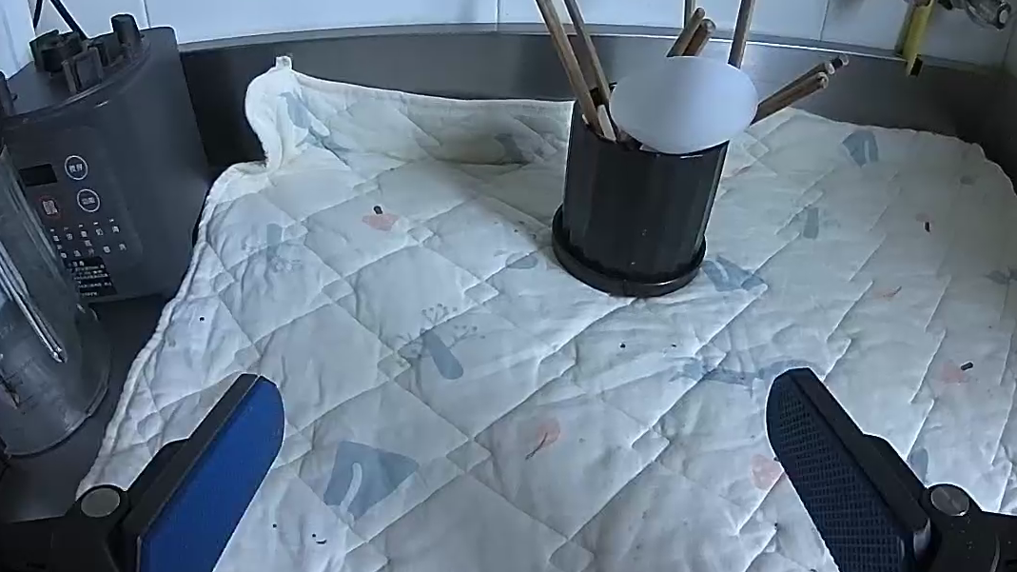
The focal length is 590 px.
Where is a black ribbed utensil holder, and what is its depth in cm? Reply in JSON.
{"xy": [629, 224], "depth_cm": 37.1}
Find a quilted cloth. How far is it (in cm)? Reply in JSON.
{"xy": [523, 542], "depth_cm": 24.9}
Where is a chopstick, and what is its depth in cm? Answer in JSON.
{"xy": [746, 9], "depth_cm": 29.6}
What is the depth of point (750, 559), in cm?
23.7
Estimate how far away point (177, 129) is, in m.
0.40
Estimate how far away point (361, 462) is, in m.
0.28
